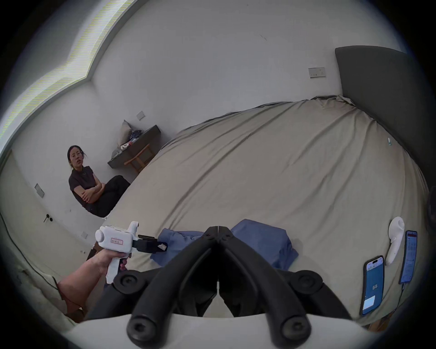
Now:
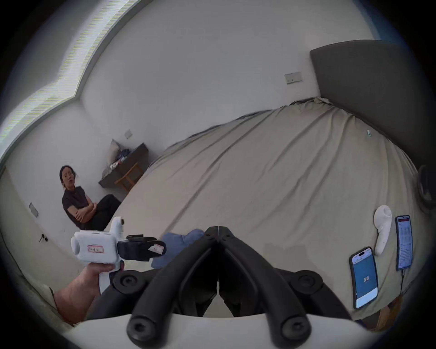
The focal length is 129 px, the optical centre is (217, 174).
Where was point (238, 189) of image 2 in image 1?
[259, 181]
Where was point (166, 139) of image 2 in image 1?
[180, 122]
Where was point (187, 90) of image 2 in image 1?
[205, 73]
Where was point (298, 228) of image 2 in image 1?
[321, 228]
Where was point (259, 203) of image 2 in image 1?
[282, 197]
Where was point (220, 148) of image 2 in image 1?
[239, 136]
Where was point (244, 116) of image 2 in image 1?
[263, 105]
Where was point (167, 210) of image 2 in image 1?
[180, 196]
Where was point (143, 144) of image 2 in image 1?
[156, 126]
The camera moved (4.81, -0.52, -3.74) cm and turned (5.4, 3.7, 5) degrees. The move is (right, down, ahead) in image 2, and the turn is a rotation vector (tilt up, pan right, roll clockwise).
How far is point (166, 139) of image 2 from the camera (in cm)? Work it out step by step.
In image 1: (180, 122)
Lens distortion: too large to triangulate
Depth by eye ≈ 153.8 cm
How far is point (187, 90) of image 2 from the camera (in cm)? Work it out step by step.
In image 1: (205, 73)
Lens distortion: too large to triangulate
Depth by eye ≈ 111.4 cm
